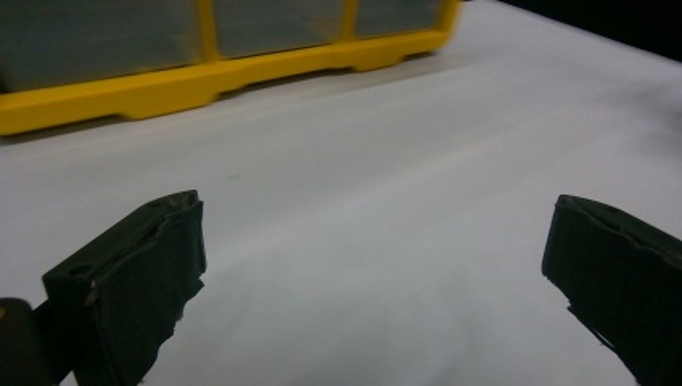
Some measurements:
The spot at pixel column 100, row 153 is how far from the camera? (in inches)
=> 8.1 in
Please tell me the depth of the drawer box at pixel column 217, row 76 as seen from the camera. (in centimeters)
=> 24.8 cm
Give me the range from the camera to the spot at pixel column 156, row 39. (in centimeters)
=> 22.3 cm
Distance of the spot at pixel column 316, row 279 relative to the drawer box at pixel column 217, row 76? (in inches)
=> 6.6 in
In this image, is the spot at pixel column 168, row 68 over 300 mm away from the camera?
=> No
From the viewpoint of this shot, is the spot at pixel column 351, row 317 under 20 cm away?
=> Yes
